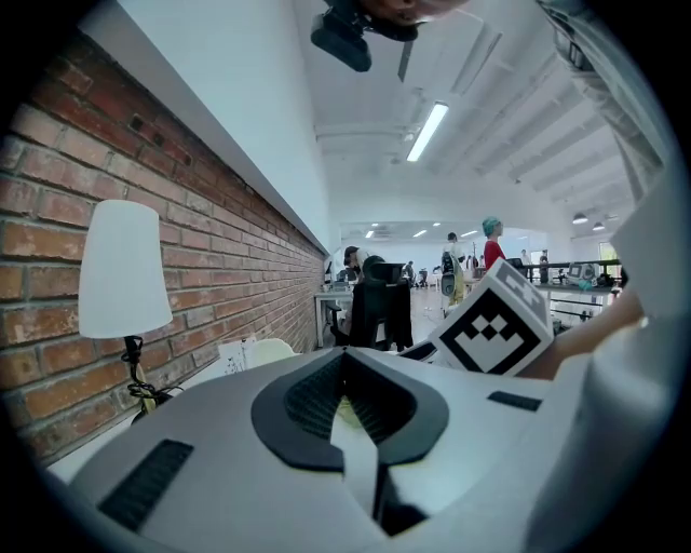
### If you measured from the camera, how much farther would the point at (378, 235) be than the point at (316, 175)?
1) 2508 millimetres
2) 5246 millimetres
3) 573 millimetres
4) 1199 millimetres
1

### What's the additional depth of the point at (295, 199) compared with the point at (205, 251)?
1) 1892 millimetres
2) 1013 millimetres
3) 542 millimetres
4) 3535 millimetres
3

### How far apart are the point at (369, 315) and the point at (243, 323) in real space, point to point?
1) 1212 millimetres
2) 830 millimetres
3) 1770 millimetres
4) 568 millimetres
2

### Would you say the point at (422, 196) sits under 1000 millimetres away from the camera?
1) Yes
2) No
2

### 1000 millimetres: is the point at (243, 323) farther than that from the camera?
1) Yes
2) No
2

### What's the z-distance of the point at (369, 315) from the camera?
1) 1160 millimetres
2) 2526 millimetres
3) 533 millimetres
1

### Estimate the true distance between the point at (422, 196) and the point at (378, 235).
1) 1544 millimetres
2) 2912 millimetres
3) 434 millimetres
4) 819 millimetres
1

